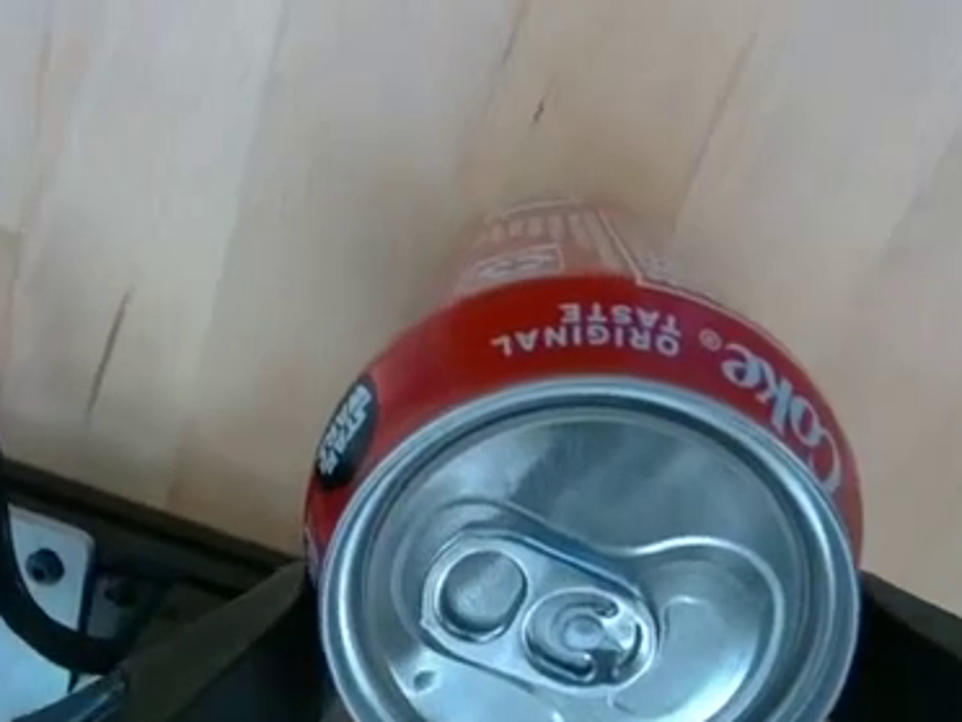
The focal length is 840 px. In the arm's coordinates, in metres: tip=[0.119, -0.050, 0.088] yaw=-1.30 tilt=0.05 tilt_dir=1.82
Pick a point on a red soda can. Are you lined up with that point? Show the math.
Red soda can: pixel (577, 635)
Going straight down, the gripper lands at: (545, 609)
Gap right in the picture ≈ 0.002 m
Gap up in the picture ≈ 0.009 m (measured parallel to the ground, though from here the point appears below the landing spot)
Picture right, in the arm's axes = (cos(yaw), sin(yaw)) = (cos(-1.30), sin(-1.30)) = (0.267, -0.964)
Picture up, in the arm's axes = (-sin(yaw), cos(yaw)) = (0.964, 0.267)
Move = gap right × picture right + gap up × picture up = 0.002 × (0.267, -0.964) + 0.009 × (0.964, 0.267) = (0.009, 0.000) m
Target = tip + move = (0.119, -0.050) + (0.009, 0.000) = (0.128, -0.050) m
Length of the move = √(0.009² + 0.000²) = 0.009 m
Lined up (within 0.02 m)? 0.009 < 0.02, so yes
